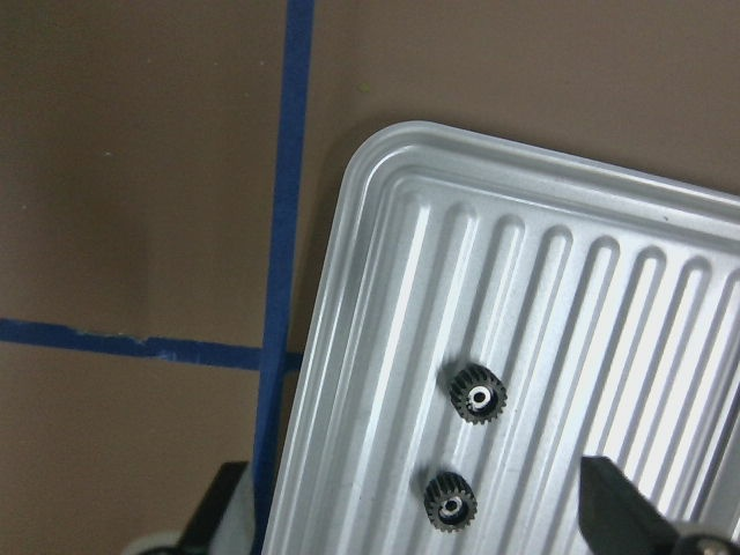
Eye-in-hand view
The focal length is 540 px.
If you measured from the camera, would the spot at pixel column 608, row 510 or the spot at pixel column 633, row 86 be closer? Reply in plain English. The spot at pixel column 608, row 510 is closer.
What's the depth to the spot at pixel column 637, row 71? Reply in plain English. That's 20.8 cm.
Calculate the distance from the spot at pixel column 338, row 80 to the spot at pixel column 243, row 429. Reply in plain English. It comes to 14.9 cm.
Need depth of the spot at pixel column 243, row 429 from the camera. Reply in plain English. Roughly 23.0 cm.
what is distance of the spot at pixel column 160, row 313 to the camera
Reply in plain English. About 22.0 cm from the camera.
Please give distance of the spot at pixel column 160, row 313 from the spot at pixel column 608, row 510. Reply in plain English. Estimated: 17.5 cm.
